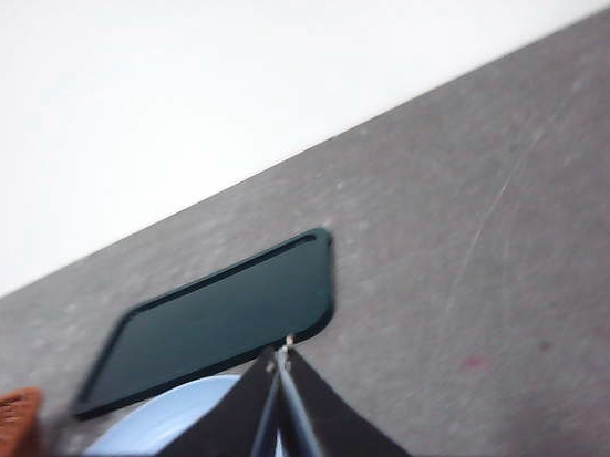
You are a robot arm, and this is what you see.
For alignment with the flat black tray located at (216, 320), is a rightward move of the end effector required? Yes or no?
No
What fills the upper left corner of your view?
A plain white area
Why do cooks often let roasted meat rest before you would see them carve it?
Resting helps the meat hold on to its juices when it is cut.
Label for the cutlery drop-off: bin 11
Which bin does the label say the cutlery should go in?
Bin 11
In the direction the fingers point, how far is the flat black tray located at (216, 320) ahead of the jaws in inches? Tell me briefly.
Approx. 12.2 in.
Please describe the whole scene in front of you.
I see a mottled grey surface, tilted in my view, with a plain white area beyond it. A flat, dark rectangular tray with rounded corners lies on it, and a round pale blue object and an orange-brown item are partly in view. The dark tips of my gripper reach in from the bottom.
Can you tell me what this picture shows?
It shows a grey surface with a flat dark tray, part of a round pale blue object and part of an orange-brown item, with my gripper at the bottom edge.
